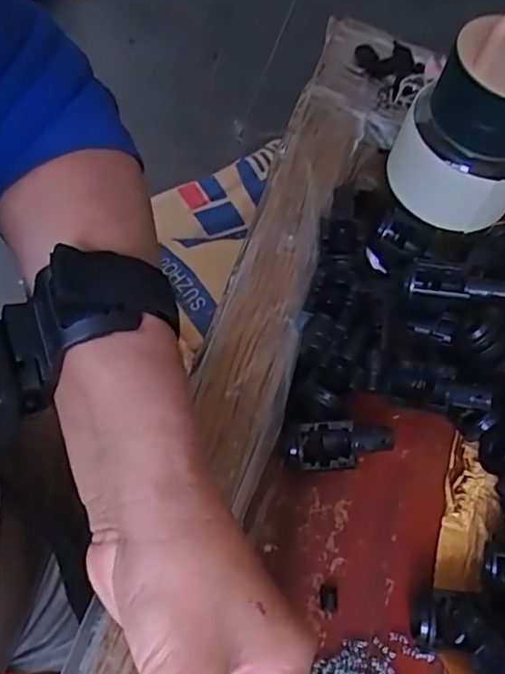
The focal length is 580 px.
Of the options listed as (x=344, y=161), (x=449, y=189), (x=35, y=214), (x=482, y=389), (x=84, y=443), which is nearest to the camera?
(x=84, y=443)

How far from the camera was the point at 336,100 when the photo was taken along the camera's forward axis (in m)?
0.406

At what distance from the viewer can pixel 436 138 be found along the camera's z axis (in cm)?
32.1

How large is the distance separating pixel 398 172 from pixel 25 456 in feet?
0.928

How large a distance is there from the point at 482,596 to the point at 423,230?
0.673ft

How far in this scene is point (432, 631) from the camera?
0.780 ft

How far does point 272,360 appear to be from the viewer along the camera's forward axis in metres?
0.298

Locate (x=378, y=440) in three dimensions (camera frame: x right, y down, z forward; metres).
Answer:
(0.062, 0.051, 0.280)

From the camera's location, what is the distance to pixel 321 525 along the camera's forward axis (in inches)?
10.90

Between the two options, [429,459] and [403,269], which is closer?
[429,459]

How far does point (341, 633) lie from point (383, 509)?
0.063 metres

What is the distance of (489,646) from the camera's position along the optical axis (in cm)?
22.0

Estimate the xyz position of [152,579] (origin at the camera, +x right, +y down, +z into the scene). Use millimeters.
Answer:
(-30, 72, 167)

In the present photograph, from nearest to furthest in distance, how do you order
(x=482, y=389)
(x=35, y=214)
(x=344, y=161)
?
(x=35, y=214) → (x=482, y=389) → (x=344, y=161)

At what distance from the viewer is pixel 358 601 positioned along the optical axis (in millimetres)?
260

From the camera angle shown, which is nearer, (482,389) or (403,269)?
(482,389)

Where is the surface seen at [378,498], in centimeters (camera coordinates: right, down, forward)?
(6.4, 8.2, 28.8)

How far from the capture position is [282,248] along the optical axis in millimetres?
336

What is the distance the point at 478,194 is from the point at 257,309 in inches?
5.40

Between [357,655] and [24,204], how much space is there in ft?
0.774

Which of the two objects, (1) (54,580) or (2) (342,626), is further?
(1) (54,580)

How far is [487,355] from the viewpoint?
0.937 ft

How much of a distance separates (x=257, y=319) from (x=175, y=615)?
0.174 metres
